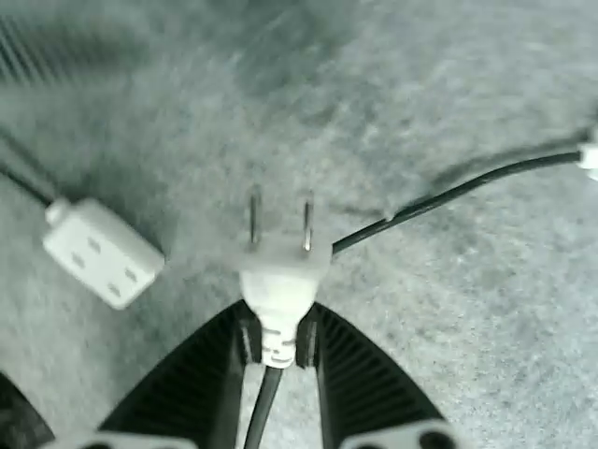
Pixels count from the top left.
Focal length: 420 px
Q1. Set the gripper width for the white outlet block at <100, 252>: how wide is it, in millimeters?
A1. I'd estimate 35 millimeters.

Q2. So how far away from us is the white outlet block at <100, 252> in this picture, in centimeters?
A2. That's 19.9 centimeters.

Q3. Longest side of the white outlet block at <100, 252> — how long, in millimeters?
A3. Around 60 millimeters long.

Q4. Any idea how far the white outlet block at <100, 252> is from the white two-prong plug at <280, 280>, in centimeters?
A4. About 13.1 centimeters, straight-line.

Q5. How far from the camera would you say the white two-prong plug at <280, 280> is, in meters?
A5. Depth: 0.105 meters.

